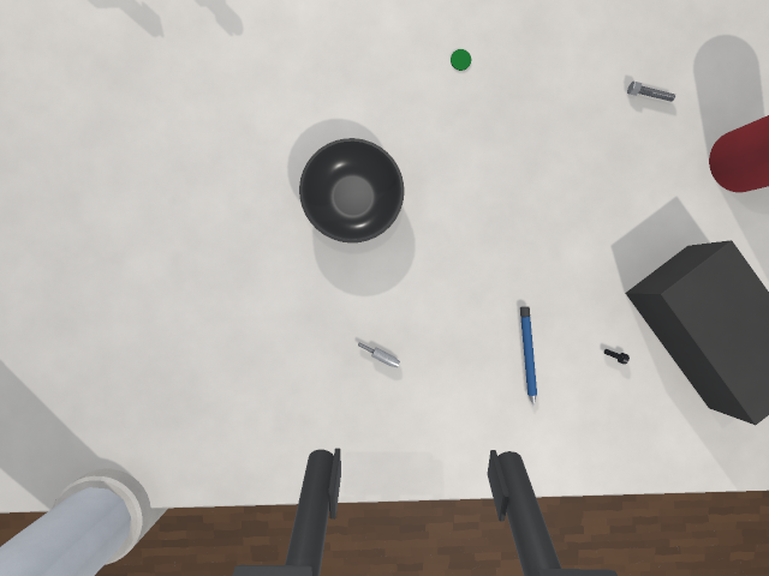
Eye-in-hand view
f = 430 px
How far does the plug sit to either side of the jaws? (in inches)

Close to 0.6 inches to the left.

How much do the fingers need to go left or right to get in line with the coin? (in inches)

Approximately 2.6 inches to the right.

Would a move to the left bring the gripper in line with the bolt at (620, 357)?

No

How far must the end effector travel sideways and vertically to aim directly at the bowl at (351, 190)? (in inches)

It needs 1.9 inches to the left and 0.9 inches up.

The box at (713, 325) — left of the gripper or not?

No

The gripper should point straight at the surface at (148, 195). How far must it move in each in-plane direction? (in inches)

Adjust 10.1 inches to the left and 0.8 inches up.

